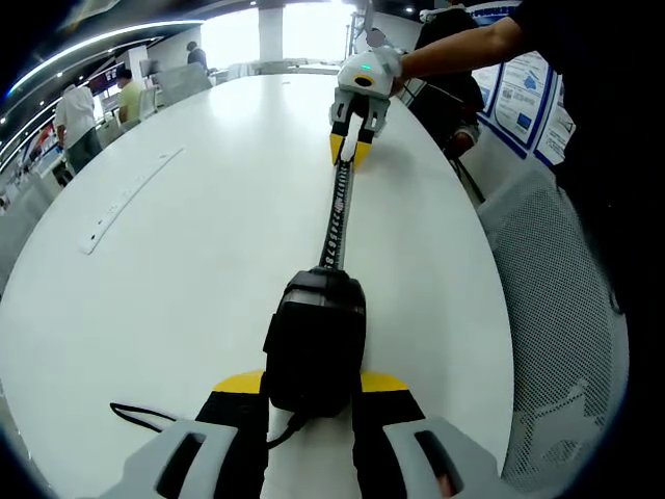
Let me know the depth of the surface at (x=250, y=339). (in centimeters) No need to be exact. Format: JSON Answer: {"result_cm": 17}
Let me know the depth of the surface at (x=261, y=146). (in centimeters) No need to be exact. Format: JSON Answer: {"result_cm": 37}
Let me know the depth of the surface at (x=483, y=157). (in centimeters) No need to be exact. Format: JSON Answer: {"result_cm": 168}
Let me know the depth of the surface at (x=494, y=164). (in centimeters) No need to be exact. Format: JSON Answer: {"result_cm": 152}
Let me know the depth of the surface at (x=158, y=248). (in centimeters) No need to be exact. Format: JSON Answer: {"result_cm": 22}
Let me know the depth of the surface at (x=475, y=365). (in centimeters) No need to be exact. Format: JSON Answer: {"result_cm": 16}
